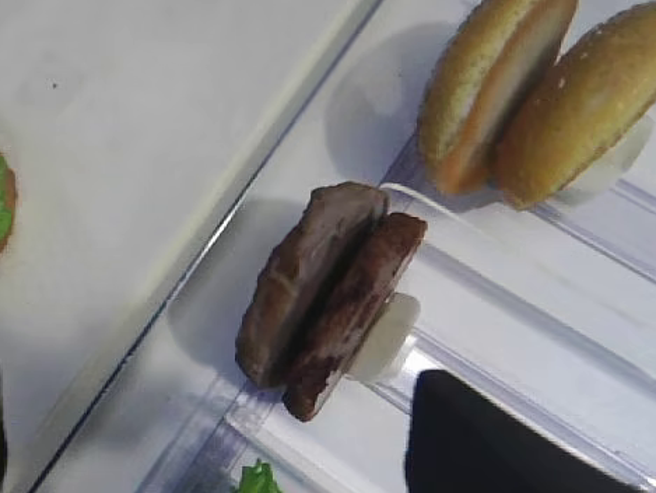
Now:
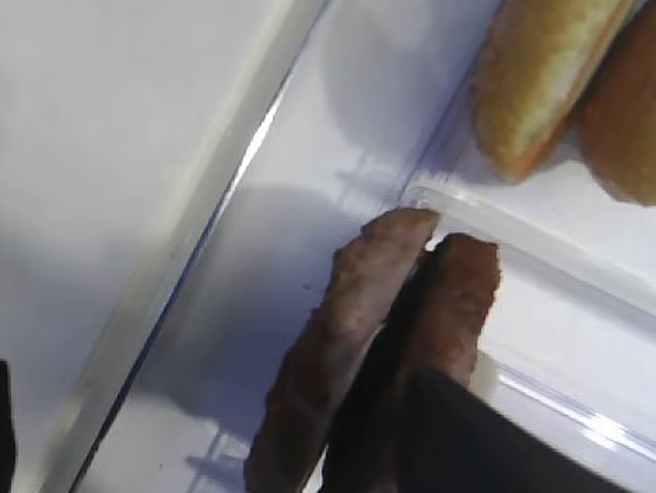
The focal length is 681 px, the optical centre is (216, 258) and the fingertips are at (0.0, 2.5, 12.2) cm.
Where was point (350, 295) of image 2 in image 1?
[318, 211]
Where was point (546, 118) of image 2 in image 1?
[455, 129]
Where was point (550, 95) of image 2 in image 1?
[457, 114]
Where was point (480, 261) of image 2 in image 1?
[408, 218]
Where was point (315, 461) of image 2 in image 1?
[284, 325]
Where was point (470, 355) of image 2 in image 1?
[394, 265]
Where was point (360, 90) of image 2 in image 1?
[349, 137]
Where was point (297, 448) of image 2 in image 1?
[274, 304]
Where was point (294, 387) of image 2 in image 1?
[276, 267]
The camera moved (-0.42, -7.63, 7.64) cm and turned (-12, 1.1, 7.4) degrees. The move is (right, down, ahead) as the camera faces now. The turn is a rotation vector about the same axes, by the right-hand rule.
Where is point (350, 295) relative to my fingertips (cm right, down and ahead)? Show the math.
Match in image 1: (318, 211)
Lens distortion: small
Corrected for the turn = (318, 211) rotated by (12, -1.1, -7.4) degrees = (292, 51)
Disparity in y = 51 - 295 = -244 px
Pixels from centre = 51 - 258 = -207 px
Depth = (focal length × move down - pixels from centre × move ahead) / disparity = (681 × (-7.63) - (-207) × 7.64) / (-244) = (-5196.03 - (-1581.48)) / (-244) = -3614.55 / (-244) = 14.8 cm
Right of the camera = (x - centre x) × depth / focal length = (350 - 216) × 14.8 / 681 = 2.9 cm
Down from the camera = (y - centre y) × depth / focal length = (295 - 258) × 14.8 / 681 = 0.8 cm
From the fingertips = (right, down, depth) - fingertips = (2.9, 0.8, 14.8) - (0.0, 2.5, 12.2) = (2.9, -1.7, 2.6) cm
Would the fingertips close on that exact spot? no
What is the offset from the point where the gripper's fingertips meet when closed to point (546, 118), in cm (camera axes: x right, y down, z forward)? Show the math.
Match in image 1: (455, 129)
Lens distortion: small
Corrected for the turn = (455, 129) rotated by (12, -1.1, -7.4) degrees = (427, -57)
Disparity in y = -57 - 118 = -175 px
Pixels from centre = -57 - 258 = -315 px
Depth = (focal length × move down - pixels from centre × move ahead) / disparity = (681 × (-7.63) - (-315) × 7.64) / (-175) = (-5196.03 - (-2406.6)) / (-175) = -2789.43 / (-175) = 15.9 cm
Right of the camera = (x - centre x) × depth / focal length = (546 - 216) × 15.9 / 681 = 7.7 cm
Down from the camera = (y - centre y) × depth / focal length = (118 - 258) × 15.9 / 681 = -3.3 cm
From the fingertips = (right, down, depth) - fingertips = (7.7, -3.3, 15.9) - (0.0, 2.5, 12.2) = (7.7, -5.8, 3.7) cm
Would the fingertips close on that exact spot? no
